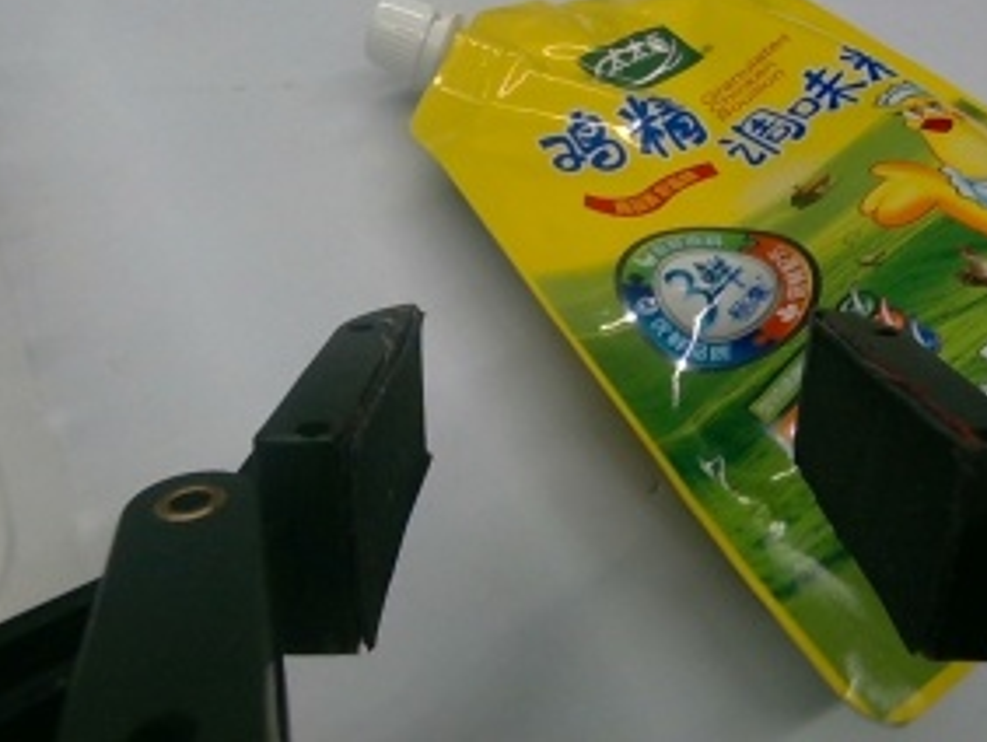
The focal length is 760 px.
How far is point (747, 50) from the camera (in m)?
0.210
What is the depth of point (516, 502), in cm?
14.8
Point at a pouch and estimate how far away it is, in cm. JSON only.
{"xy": [775, 218], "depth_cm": 16.9}
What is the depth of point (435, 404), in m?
0.160
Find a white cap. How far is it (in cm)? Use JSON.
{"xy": [404, 36], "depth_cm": 20.0}
